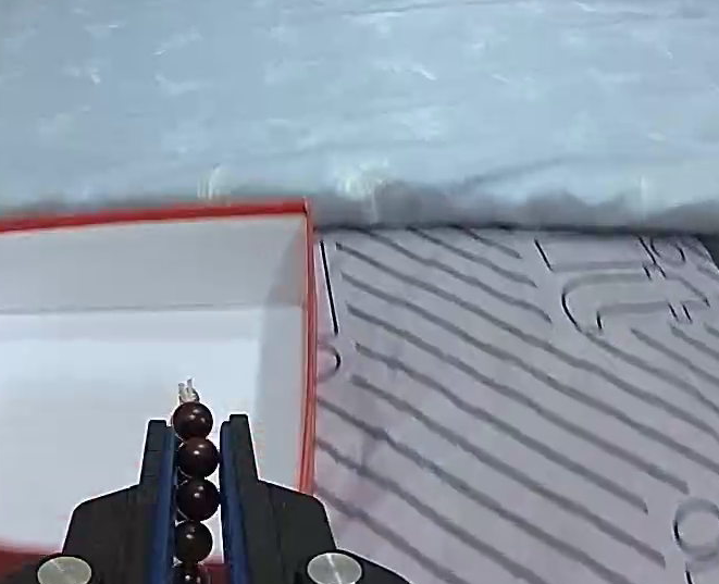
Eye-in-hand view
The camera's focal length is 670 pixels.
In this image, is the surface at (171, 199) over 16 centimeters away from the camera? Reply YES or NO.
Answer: YES
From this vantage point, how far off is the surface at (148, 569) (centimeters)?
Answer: 7.4 centimeters
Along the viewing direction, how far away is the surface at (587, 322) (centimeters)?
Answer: 34.9 centimeters
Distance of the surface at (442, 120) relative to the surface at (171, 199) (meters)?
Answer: 0.186 meters
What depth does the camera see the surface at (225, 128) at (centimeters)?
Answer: 43.8 centimeters
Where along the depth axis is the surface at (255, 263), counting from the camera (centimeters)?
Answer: 34.3 centimeters
